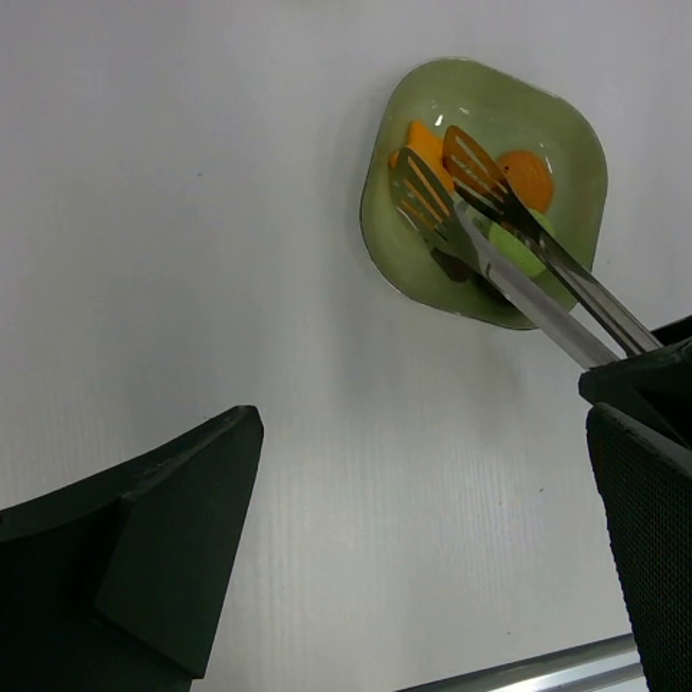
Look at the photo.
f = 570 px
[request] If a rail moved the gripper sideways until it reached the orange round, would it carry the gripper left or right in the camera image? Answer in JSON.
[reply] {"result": "right"}
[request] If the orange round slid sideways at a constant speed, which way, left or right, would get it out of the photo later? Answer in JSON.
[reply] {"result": "left"}
